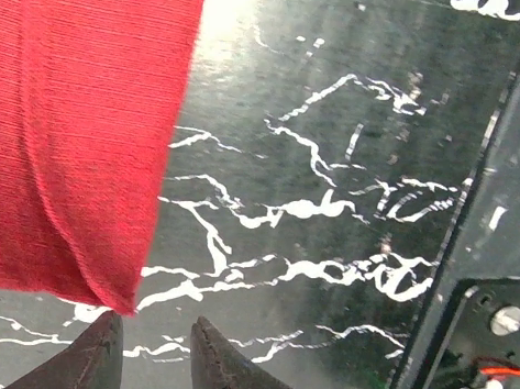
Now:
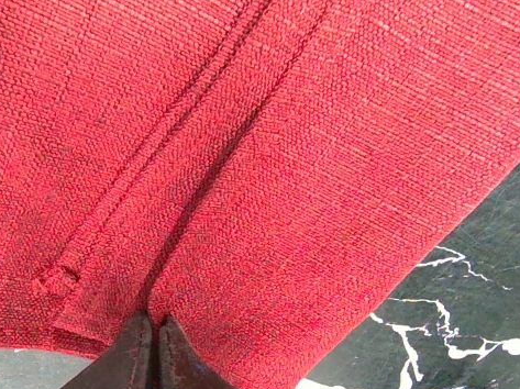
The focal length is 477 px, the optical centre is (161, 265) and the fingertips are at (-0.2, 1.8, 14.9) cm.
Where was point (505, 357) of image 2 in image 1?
[296, 221]
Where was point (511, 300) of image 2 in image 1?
[271, 166]
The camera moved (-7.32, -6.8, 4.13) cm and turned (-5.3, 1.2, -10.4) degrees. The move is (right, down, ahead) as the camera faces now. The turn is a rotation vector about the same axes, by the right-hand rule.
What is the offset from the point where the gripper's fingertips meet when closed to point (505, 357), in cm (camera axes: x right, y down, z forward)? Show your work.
Same point in image 1: (296, 221)
Lens distortion: small
Without the rotation = (296, 221) rotated by (5.3, -1.2, 10.4) degrees = (296, 201)
Disparity in x = 296 - 505 = -209 px
Pixels from centre = 296 - 161 = 135 px
Depth = (focal length * move right - pixels from centre * move ahead) / disparity = (477 * (-7.32) - 135 * 4.13) / (-209) = (-3491.64 - 557.55) / (-209) = -4049.19 / (-209) = 19.4 cm
Right of the camera ≈ 14.2 cm
Down from the camera ≈ 3.8 cm
From the fingertips = (right, down, depth) - fingertips = (14.2, 3.8, 19.4) - (-0.2, 1.8, 14.9) = (14.4, 2.0, 4.5) cm
Would the fingertips close on that exact spot? no
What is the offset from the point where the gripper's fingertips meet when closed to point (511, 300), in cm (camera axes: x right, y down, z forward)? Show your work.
Same point in image 1: (271, 166)
Lens distortion: small
Without the rotation = (271, 166) rotated by (5.3, -1.2, 10.4) degrees = (283, 141)
Disparity in x = 283 - 511 = -228 px
Pixels from centre = 283 - 161 = 122 px
Depth = (focal length * move right - pixels from centre * move ahead) / disparity = (477 * (-7.32) - 122 * 4.13) / (-228) = (-3491.64 - 503.86) / (-228) = -3995.5 / (-228) = 17.5 cm
Right of the camera ≈ 13.0 cm
Down from the camera ≈ 1.3 cm
From the fingertips = (right, down, depth) - fingertips = (13.0, 1.3, 17.5) - (-0.2, 1.8, 14.9) = (13.2, -0.5, 2.6) cm
Would the fingertips close on that exact spot? no
